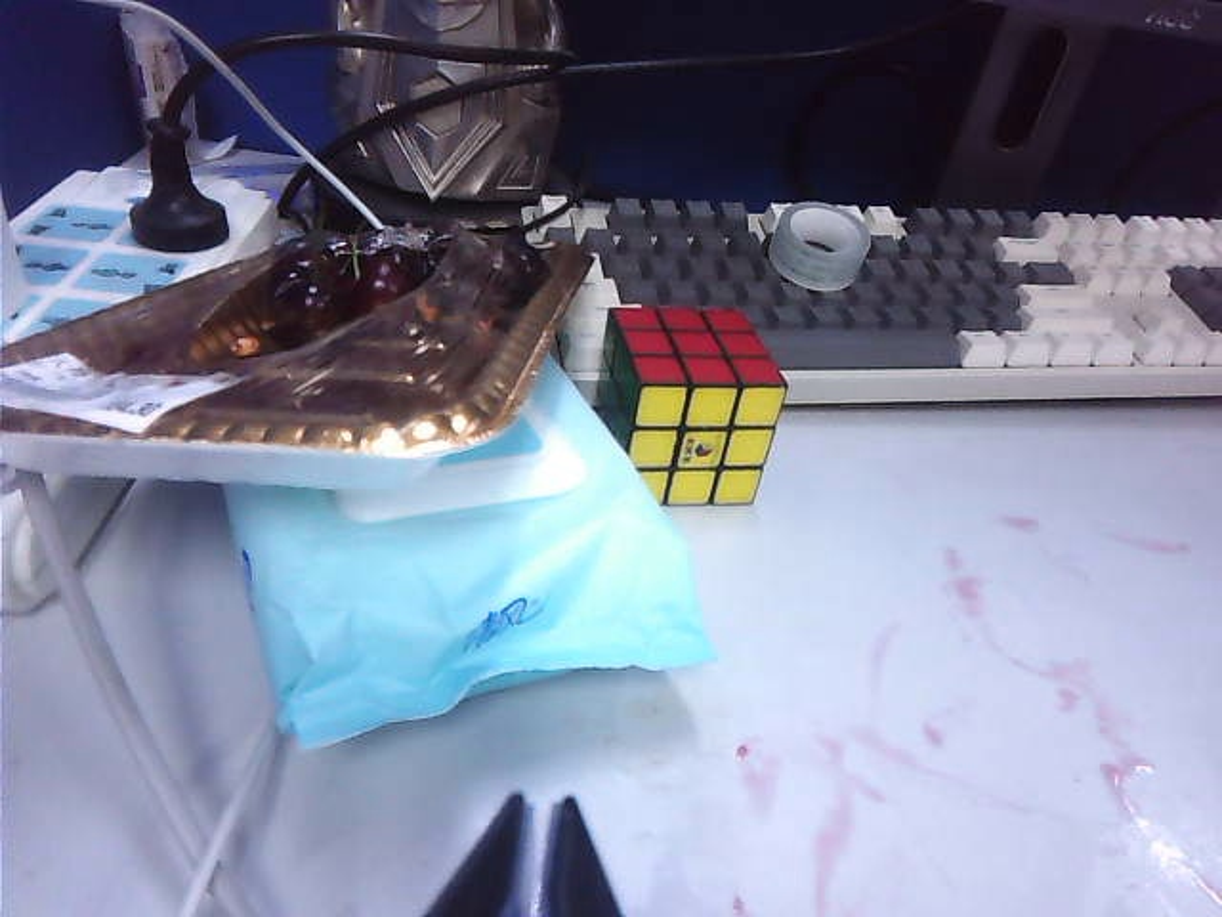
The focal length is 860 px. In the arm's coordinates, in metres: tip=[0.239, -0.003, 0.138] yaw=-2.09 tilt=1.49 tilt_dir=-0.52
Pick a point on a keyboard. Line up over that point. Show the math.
Keyboard: pixel (969, 304)
Where the gripper would land: below the picture
Error right in the picture ≈ 0.185 m
Error up in the picture ≈ 0.353 m
Picture right, in the arm's axes = (cos(yaw), sin(yaw)) = (cos(-2.09), sin(-2.09)) = (-0.496, -0.868)
Picture up, in the arm's axes = (-sin(yaw), cos(yaw)) = (0.868, -0.496)
Move = error right × picture right + error up × picture up = 0.185 × (-0.496, -0.868) + 0.353 × (0.868, -0.496) = (0.215, -0.336) m
New position = tip + move = (0.239, -0.003) + (0.215, -0.336) = (0.454, -0.339) m
Length of the move = √(0.215² + (-0.336)²) = 0.399 m
Already lined up (within 0.02 m)? 0.399 ≥ 0.02, so no
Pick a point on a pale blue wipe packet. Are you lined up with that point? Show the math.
Pale blue wipe packet: pixel (392, 619)
Where the gripper would land: below the picture
Error right in the picture ≈ -0.044 m
Error up in the picture ≈ 0.103 m
Picture right, in the arm's axes = (cos(yaw), sin(yaw)) = (cos(-2.09), sin(-2.09)) = (-0.496, -0.868)
Picture up, in the arm's axes = (-sin(yaw), cos(yaw)) = (0.868, -0.496)
Move = error right × picture right + error up × picture up = -0.044 × (-0.496, -0.868) + 0.103 × (0.868, -0.496) = (0.111, -0.013) m
New position = tip + move = (0.239, -0.003) + (0.111, -0.013) = (0.350, -0.016) m
Length of the move = √(0.111² + (-0.013)²) = 0.112 m
Lined up (within 0.02 m)? 0.112 ≥ 0.02, so no
